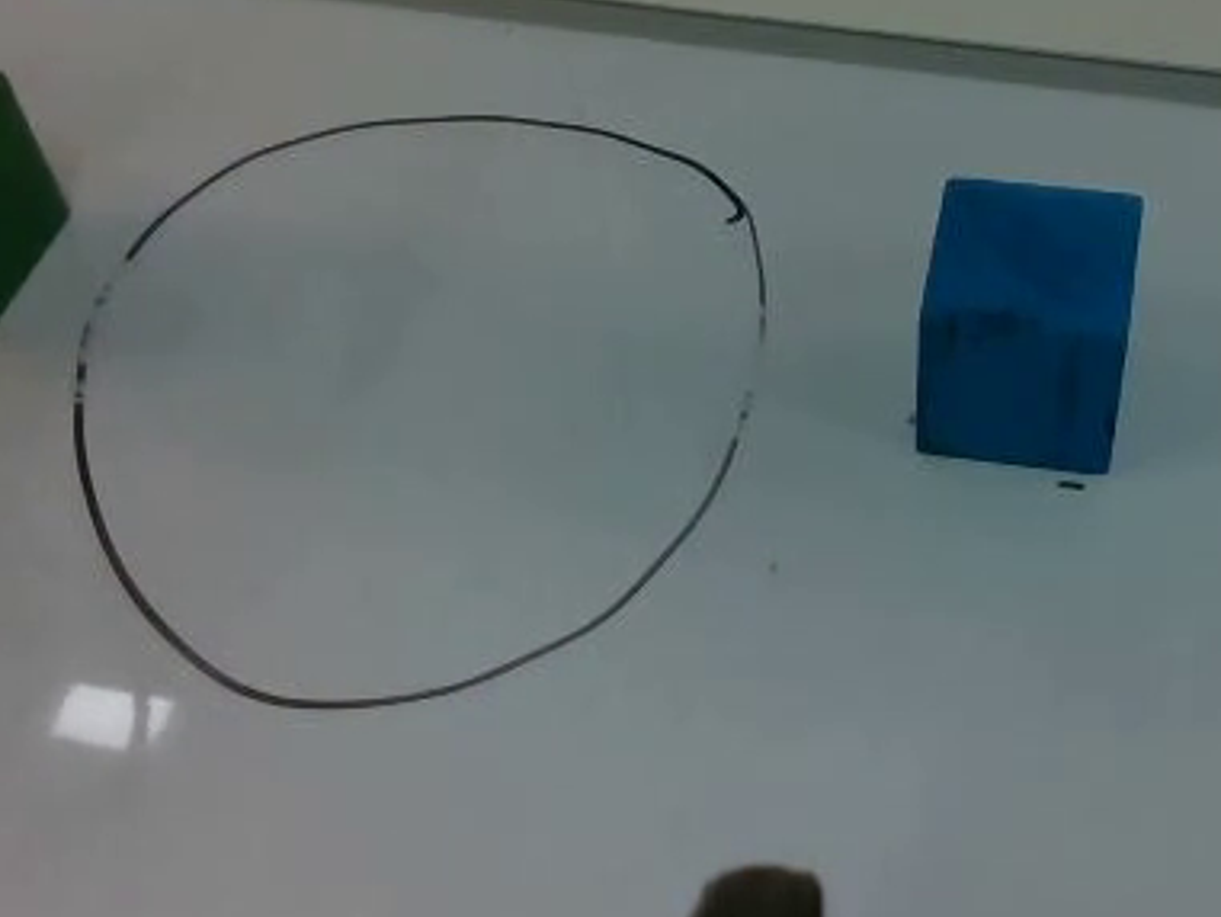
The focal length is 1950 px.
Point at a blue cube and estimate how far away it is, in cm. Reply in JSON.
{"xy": [1033, 264], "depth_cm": 45.8}
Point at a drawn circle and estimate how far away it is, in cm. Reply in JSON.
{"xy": [415, 399], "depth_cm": 50.3}
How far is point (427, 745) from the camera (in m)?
0.434
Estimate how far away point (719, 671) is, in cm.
44.6
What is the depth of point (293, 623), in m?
0.457
